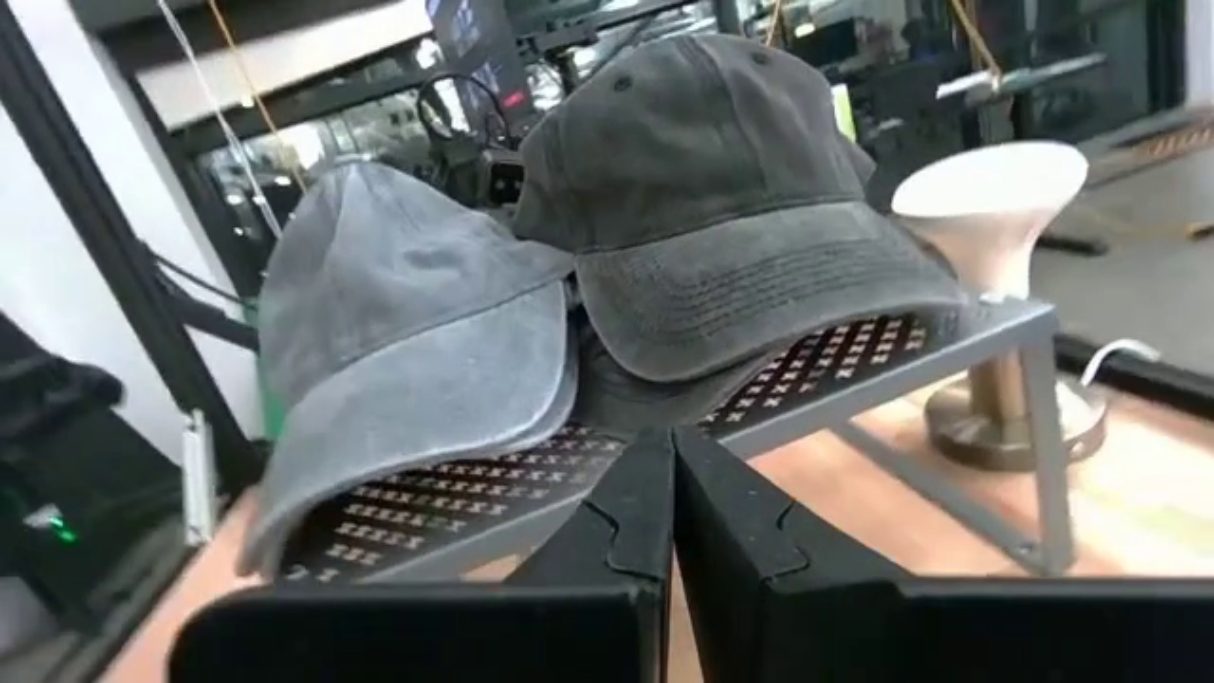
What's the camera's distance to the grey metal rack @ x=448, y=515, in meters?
0.233
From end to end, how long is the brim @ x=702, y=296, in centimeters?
13.8
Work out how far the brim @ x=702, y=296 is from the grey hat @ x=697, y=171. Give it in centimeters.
5.9
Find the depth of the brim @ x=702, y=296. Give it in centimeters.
24.5
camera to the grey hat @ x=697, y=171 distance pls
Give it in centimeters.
26.4
